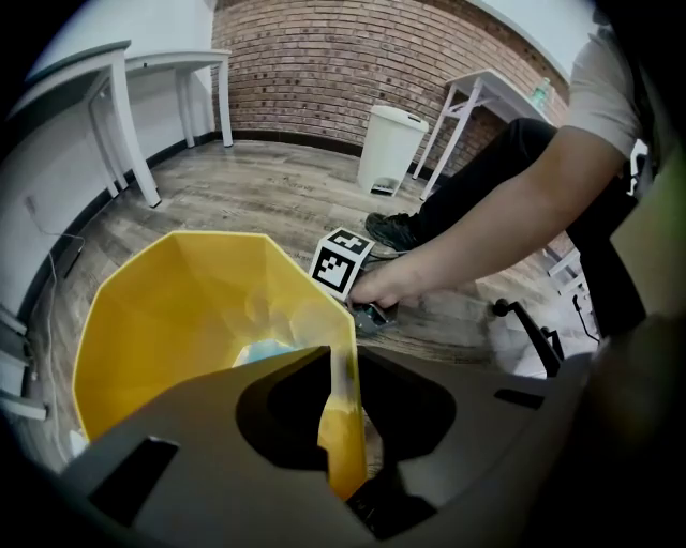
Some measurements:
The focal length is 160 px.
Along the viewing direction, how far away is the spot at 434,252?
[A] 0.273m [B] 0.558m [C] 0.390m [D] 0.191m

D

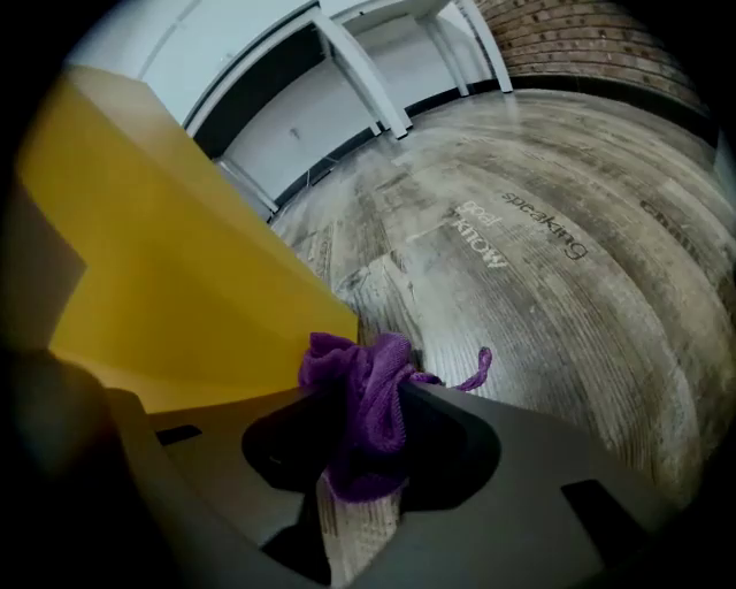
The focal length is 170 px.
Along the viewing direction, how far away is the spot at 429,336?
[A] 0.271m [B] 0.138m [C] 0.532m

B

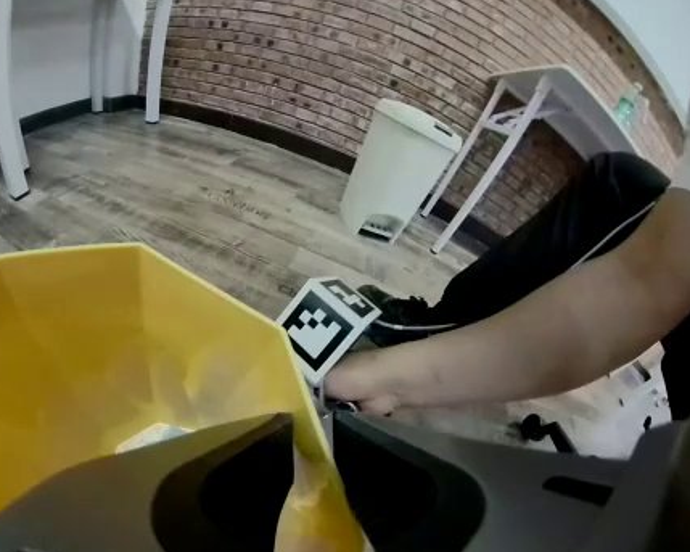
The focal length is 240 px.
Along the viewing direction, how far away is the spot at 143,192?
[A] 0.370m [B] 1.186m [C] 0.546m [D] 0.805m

C

